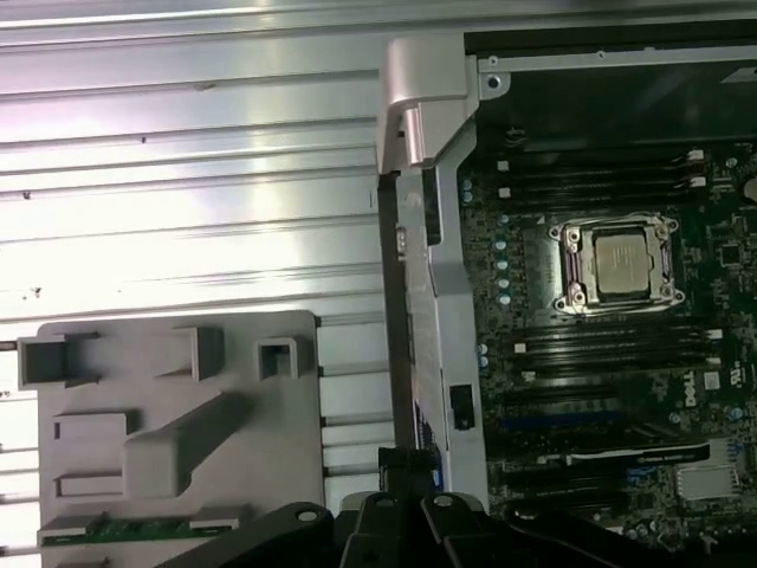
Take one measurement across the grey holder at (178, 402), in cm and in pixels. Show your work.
Real size ≈ 21.8 cm
Opposite edges: (38, 448), (320, 433)
Size in pixels = sqrt((320 - 38)^2 + (448 - 433)^2) = 282 px
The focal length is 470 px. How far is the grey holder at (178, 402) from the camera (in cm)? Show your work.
Depth = focal length * real size / size in pixels = 470 * 21.8 / 282 = 36.3 cm
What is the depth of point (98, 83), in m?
0.38
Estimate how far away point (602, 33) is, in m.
0.21
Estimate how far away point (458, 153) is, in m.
0.23
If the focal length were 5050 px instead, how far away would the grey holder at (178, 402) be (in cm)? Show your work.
Depth = focal length * real size / size in pixels = 5050 * 21.8 / 282 = 390.4 cm
